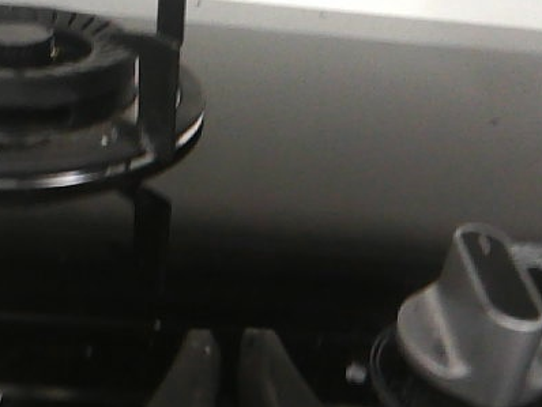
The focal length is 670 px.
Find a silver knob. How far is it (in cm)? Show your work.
Pixel: (480, 321)
Edge pixels: (441, 391), (528, 272)
Apparent size = sqrt((528 - 441)^2 + (391 - 272)^2) = 147 px
Real size ≈ 3.9 cm
Depth = focal length * real size / apparent size = 670 * 3.9 / 147 = 17.8 cm
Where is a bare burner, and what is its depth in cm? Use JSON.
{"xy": [7, 79], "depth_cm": 28.3}
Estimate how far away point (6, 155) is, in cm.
27.3
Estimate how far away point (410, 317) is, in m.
0.20
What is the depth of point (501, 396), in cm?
17.4
